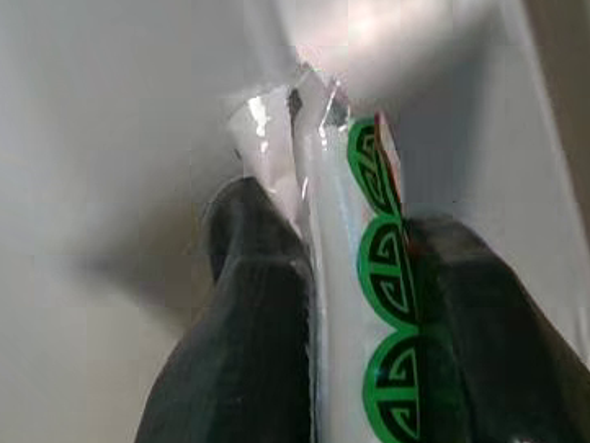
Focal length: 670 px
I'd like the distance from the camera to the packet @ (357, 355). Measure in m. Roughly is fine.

The depth is 0.07 meters.

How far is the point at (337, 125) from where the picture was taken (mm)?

Around 90 millimeters.

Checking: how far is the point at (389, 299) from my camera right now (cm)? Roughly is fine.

8 centimeters, roughly.

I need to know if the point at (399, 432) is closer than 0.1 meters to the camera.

Yes

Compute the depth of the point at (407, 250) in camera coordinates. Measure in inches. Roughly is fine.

3 inches or so.

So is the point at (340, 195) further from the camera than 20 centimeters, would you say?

No

